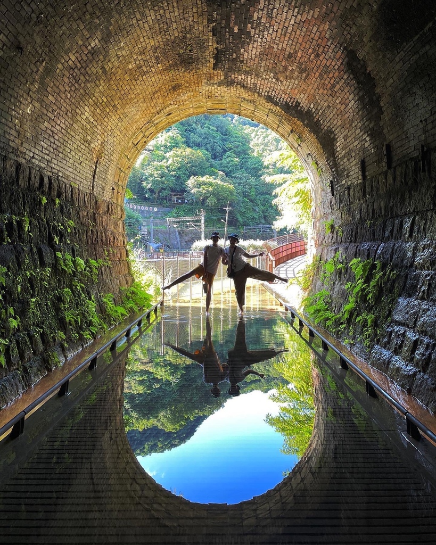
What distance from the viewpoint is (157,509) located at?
289cm

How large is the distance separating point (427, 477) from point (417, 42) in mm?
4766

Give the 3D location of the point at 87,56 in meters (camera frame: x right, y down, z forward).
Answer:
(-1.96, -3.22, 7.11)

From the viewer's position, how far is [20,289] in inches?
221

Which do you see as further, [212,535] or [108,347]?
[108,347]

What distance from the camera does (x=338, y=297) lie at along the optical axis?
352 inches

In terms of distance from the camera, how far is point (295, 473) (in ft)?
10.9

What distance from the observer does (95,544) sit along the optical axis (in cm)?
248

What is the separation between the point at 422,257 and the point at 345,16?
11.6ft

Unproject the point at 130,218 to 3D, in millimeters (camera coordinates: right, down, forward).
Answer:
(-9202, -5695, 50219)

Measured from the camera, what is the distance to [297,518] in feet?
9.05

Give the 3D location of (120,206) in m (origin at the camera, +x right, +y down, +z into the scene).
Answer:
(-2.66, -1.79, 12.95)

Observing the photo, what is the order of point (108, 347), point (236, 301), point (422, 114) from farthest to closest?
point (236, 301)
point (108, 347)
point (422, 114)

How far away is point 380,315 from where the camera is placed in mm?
6551

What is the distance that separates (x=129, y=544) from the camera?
250cm

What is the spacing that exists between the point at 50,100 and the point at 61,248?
85.6 inches

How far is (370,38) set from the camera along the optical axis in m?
6.42

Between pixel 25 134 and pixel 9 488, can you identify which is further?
pixel 25 134

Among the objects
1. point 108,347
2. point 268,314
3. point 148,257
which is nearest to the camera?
point 108,347

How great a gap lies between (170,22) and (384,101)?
367 centimetres

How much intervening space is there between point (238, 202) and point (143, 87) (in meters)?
48.7

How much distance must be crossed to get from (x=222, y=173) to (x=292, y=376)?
175 ft

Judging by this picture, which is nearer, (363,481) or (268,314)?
(363,481)
